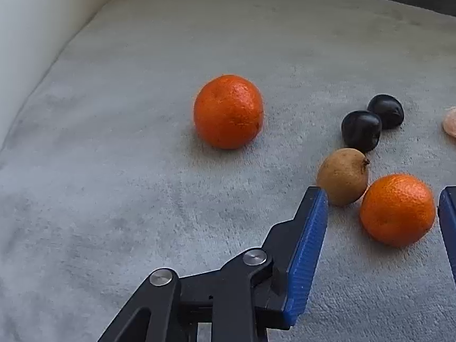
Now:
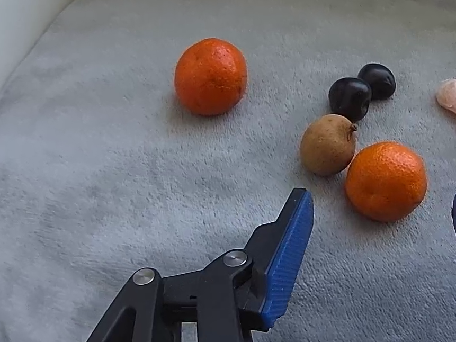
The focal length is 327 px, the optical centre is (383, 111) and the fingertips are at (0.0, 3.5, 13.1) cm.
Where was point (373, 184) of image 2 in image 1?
[386, 214]
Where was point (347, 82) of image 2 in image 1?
[358, 115]
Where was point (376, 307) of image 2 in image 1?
[391, 324]
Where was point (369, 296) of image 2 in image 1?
[384, 315]
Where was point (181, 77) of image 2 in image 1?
[201, 114]
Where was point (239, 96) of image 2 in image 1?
[256, 130]
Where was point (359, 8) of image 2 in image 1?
[365, 35]
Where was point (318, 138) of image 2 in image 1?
[333, 172]
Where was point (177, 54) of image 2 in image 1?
[194, 89]
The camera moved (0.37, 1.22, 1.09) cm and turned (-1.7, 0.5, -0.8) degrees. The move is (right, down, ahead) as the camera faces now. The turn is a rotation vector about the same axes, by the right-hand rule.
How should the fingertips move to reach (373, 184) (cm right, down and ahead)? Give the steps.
Same point in image 1: (386, 214)
Lens distortion: too large to triangulate
Depth by eye ~ 13.2 cm
Right of the camera = (x - centre x) * depth / focal length = (373 - 383) * 13.2 / 327 = -0.4 cm
Down from the camera = (y - centre y) * depth / focal length = (184 - 111) * 13.2 / 327 = 2.9 cm
Offset = (right, down, depth) - fingertips = (-0.4, 2.9, 13.2) - (0.0, 3.5, 13.1) = (-0.4, -0.6, 0.1) cm
Between the fingers? yes
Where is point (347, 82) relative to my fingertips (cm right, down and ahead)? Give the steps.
Same point in image 1: (358, 115)
Lens distortion: small
Corrected for the turn = (358, 115) rotated by (1.7, -0.5, 0.8) degrees = (355, 105)
Shift in y = 105 - 82 = 23 px
Pixels from centre = 105 - 111 = -6 px
Depth = (focal length * move down - pixels from centre * move ahead) / shift = (327 * 1.22 - (-6) * 1.09) / 23 = (398.94 - (-6.54)) / 23 = 405.48 / 23 = 17.6 cm
Right of the camera = (x - centre x) * depth / focal length = (347 - 383) * 17.6 / 327 = -1.9 cm
Down from the camera = (y - centre y) * depth / focal length = (82 - 111) * 17.6 / 327 = -1.6 cm
Offset = (right, down, depth) - fingertips = (-1.9, -1.6, 17.6) - (0.0, 3.5, 13.1) = (-1.9, -5.1, 4.5) cm
Between the fingers? no
